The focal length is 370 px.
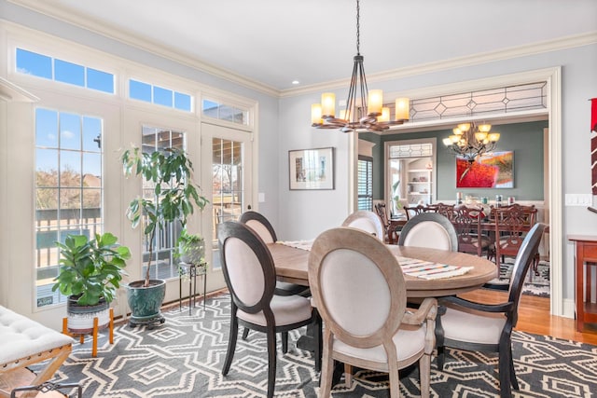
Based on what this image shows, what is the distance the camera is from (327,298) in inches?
68.9

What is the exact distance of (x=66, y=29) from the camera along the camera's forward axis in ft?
9.91

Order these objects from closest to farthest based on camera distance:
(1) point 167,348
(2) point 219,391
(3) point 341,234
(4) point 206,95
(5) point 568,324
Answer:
(3) point 341,234 < (2) point 219,391 < (1) point 167,348 < (5) point 568,324 < (4) point 206,95

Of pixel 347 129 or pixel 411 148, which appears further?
pixel 411 148

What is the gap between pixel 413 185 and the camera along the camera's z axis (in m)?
9.09

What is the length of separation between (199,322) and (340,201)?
239 cm

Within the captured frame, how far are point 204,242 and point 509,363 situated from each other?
292 centimetres

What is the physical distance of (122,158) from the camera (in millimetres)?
3342

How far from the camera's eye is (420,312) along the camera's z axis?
1.72 meters

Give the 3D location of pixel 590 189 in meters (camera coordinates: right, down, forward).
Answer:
(2.73, -0.09, 3.46)

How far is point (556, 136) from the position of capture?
11.8 ft

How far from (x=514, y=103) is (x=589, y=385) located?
2.95 meters

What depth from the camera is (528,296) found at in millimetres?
4203

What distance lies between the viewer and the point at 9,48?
2.72 m

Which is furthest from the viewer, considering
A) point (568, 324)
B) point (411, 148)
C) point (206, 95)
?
point (411, 148)

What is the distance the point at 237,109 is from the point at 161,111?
1197mm

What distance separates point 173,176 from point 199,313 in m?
1.34

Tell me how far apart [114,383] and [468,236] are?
15.3 feet

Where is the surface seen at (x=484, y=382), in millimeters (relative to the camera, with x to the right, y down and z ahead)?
(1152, 1137, 2291)

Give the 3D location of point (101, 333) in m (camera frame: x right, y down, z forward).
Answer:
(-1.65, 1.12, 3.10)

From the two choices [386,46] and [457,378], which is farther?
[386,46]

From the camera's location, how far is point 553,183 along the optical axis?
11.8 feet

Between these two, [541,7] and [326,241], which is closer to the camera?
[326,241]
